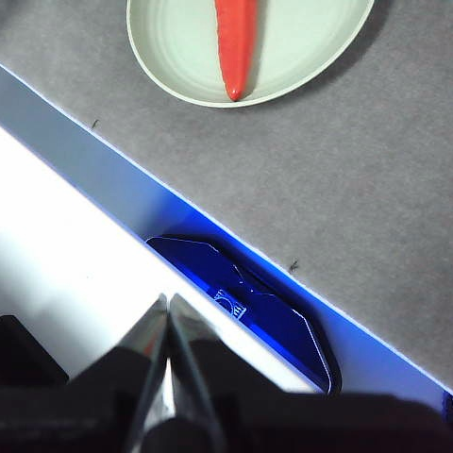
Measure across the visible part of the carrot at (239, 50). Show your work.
Physical size ≈ 2.6 cm
Endpoints: (218, 50), (252, 50)
Size in pixels = 252 - 218 = 34 px
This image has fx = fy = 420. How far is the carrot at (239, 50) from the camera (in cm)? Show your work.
Depth = focal length * physical size / size in pixels = 420 * 2.6 / 34 = 32.1 cm
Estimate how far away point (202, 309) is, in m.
0.331
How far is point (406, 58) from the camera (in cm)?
30.7
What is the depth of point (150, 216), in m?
1.188
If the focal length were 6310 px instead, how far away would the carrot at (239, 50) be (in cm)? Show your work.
Depth = focal length * physical size / size in pixels = 6310 * 2.6 / 34 = 482.5 cm
